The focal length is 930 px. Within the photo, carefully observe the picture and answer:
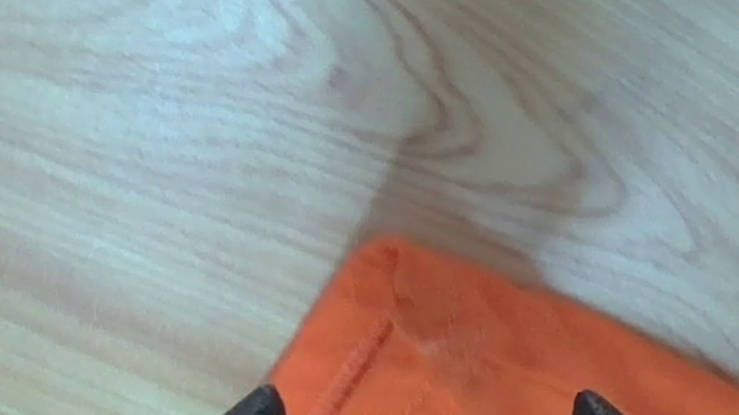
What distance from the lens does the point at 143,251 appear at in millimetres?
184

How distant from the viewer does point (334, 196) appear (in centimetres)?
17.6

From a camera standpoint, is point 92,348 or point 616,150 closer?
point 616,150

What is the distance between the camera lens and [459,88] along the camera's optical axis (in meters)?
0.166

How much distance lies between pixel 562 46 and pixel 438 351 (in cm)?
6.4

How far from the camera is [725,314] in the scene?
178 mm

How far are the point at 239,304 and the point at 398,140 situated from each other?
0.154 feet

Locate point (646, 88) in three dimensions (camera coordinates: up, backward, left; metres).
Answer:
(0.021, -0.163, -0.049)

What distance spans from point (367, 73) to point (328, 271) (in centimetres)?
4.0

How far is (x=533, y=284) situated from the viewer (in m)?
0.179

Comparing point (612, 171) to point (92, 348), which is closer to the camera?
point (612, 171)

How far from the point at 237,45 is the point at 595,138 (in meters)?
0.065

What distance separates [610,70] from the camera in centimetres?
16.2

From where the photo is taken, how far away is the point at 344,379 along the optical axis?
0.189 meters

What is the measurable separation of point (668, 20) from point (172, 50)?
0.281ft

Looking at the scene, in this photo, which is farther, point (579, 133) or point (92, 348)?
point (92, 348)

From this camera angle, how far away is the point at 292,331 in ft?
0.617

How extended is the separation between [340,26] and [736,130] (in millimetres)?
73

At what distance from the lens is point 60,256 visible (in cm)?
18.6

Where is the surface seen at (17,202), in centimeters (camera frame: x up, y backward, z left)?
(0.1, -18.3, 6.7)

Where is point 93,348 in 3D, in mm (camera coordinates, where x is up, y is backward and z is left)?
(-29, -194, 57)
